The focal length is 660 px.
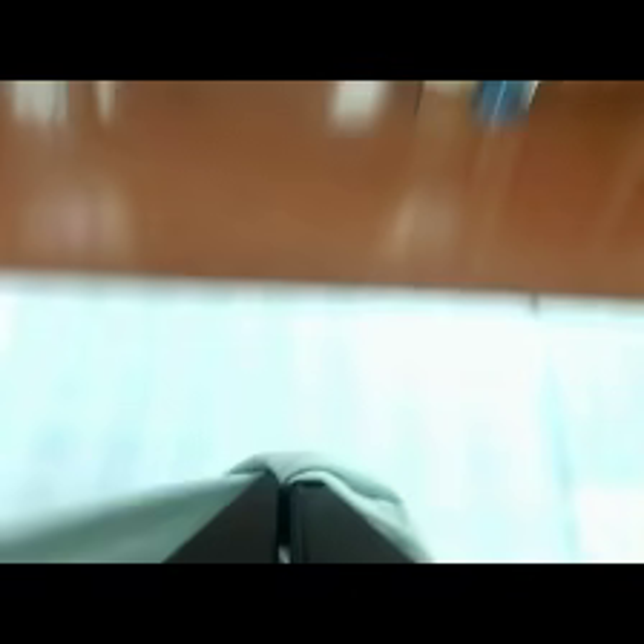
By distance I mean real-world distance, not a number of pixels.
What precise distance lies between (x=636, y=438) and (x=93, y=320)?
625mm

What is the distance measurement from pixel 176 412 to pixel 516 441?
0.364 m

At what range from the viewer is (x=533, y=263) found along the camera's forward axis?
85.8 centimetres

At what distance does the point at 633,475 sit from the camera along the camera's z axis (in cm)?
68.8

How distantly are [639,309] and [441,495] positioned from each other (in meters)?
0.379

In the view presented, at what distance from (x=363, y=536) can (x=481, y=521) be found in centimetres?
55.1

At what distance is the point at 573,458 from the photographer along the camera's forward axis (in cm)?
69.6

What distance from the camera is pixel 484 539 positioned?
640 mm

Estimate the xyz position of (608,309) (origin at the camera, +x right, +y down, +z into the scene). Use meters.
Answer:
(0.406, -0.060, 0.817)

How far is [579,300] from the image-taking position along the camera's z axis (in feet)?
2.704

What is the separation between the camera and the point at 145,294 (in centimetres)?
80.7

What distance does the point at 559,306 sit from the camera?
0.818m

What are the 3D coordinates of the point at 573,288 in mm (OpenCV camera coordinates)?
(372, -87, 835)

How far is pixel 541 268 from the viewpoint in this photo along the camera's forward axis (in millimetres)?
852

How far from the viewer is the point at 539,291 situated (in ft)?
2.727

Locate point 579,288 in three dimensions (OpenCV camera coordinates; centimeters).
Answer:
(37.9, -8.7, 83.5)
